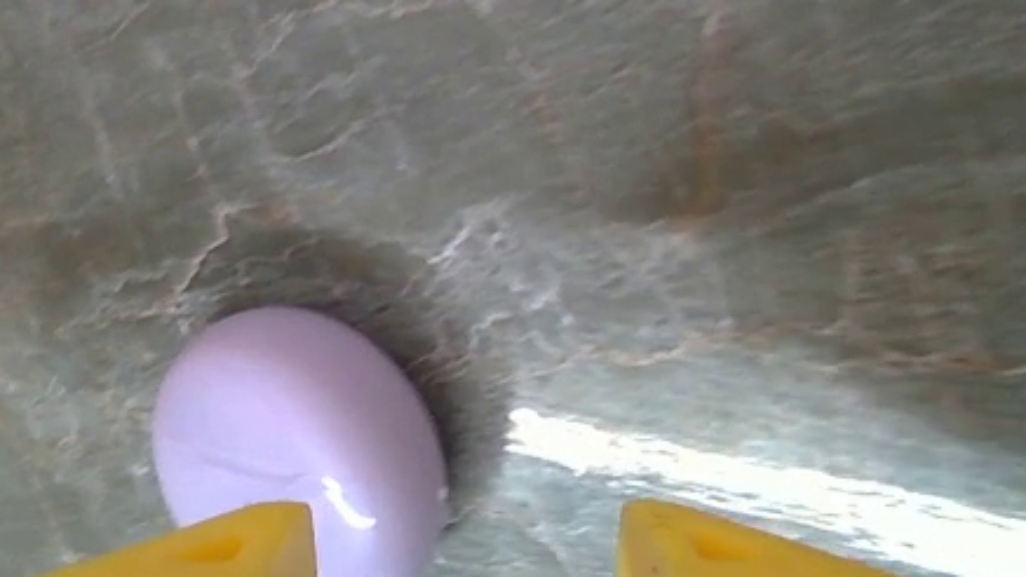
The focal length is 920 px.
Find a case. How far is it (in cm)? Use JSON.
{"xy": [301, 451], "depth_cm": 12.6}
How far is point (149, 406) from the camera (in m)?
0.171
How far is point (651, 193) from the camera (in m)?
0.114
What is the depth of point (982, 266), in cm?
9.8
